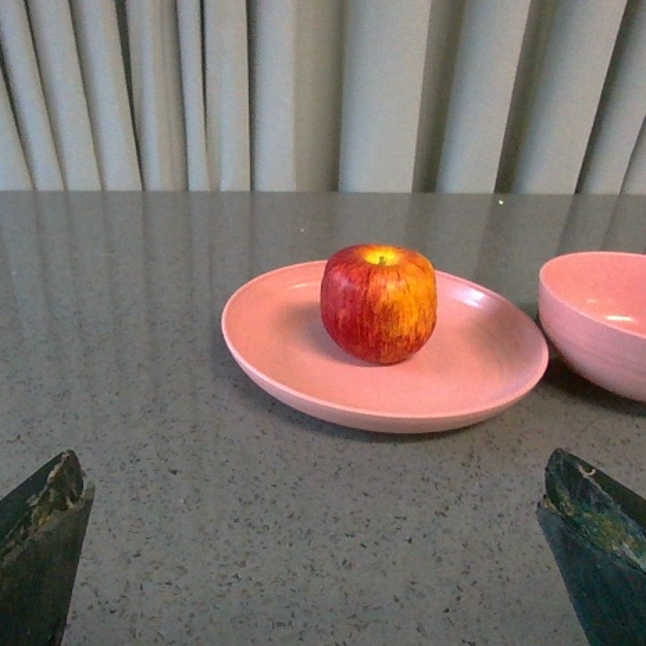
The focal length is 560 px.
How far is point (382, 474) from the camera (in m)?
0.264
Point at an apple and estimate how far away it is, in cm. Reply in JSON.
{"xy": [379, 288], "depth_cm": 30.4}
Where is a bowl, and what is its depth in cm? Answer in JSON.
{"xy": [617, 311], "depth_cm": 37.8}
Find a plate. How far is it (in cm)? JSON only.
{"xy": [481, 361], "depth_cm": 34.3}
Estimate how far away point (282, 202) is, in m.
0.670
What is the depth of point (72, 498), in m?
0.094
